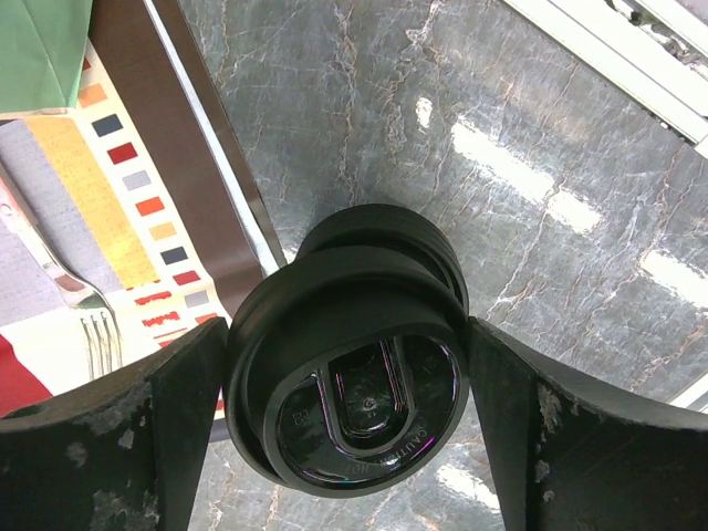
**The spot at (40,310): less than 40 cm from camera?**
yes

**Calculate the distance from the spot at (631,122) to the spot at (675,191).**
around 4.3 cm

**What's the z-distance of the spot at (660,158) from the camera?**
around 19.8 cm

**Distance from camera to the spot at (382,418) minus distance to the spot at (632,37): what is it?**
around -3.1 cm

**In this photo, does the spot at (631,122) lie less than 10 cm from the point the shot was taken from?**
no

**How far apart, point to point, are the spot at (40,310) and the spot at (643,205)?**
around 33.2 cm

